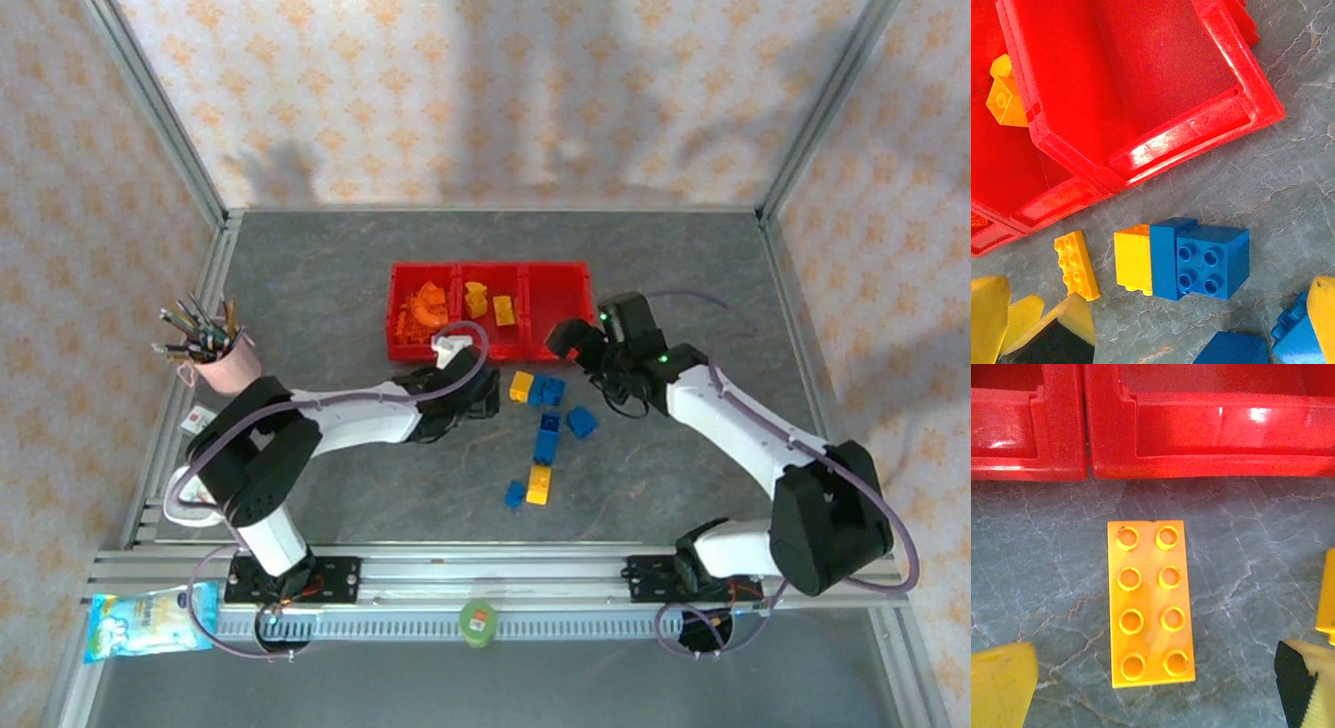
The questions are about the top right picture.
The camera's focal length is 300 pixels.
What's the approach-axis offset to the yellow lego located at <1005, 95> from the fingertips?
Around 196 mm.
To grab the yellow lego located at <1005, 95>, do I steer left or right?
Left.
